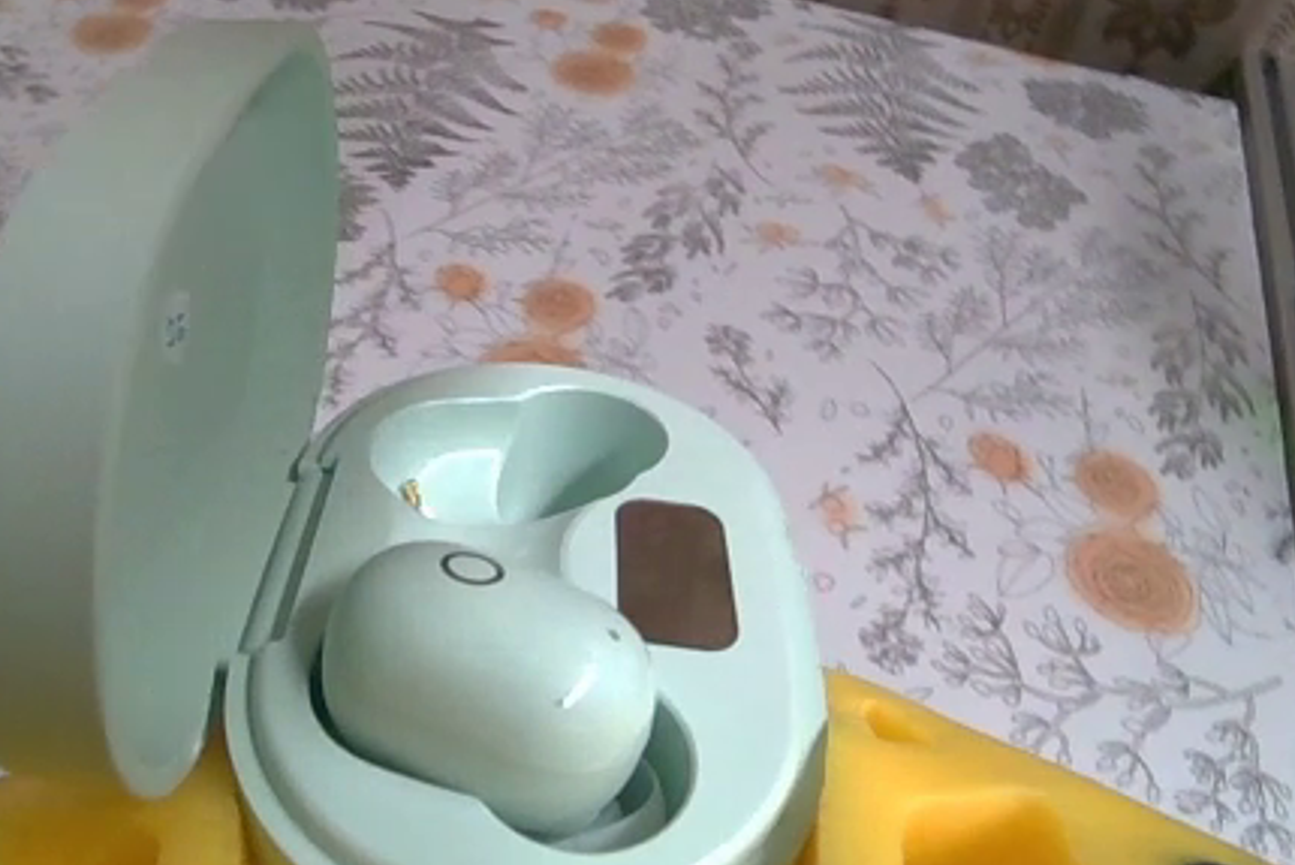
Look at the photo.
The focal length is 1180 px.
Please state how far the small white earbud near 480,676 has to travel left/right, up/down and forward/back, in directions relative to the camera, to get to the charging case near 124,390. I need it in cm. left: 1.6 cm, then up: 1.8 cm, then back: 1.5 cm
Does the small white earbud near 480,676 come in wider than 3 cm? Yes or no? no
